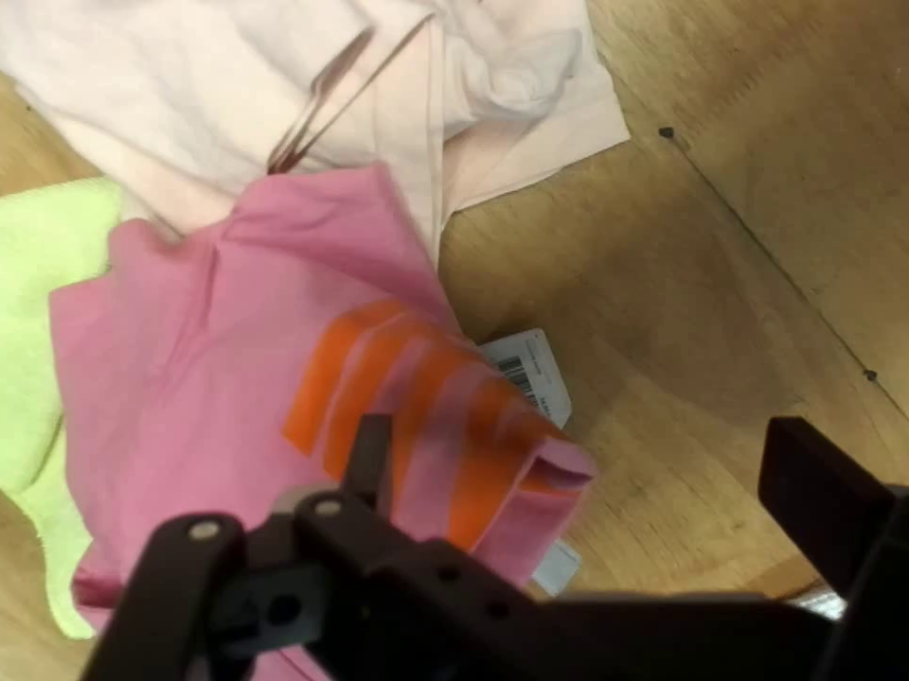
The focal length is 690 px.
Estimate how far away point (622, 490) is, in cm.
32.8
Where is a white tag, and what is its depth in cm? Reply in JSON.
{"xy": [519, 356], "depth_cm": 30.5}
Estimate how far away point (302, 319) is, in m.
0.210
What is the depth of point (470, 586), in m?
0.089
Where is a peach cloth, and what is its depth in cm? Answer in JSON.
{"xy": [204, 93], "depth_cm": 21.8}
